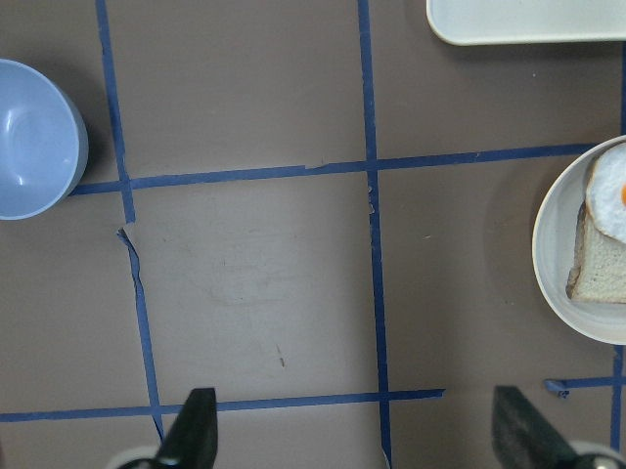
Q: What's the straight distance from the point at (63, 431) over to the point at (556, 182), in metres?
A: roughly 0.560 m
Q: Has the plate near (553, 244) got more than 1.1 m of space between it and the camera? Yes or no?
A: No.
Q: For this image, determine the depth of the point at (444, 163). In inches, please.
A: The point at (444, 163) sits about 17.2 in away.
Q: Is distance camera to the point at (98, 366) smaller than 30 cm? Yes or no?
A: No.
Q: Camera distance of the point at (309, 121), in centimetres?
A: Roughly 43.3 cm.
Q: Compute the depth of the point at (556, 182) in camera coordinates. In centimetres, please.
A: The point at (556, 182) sits about 41.1 cm away.
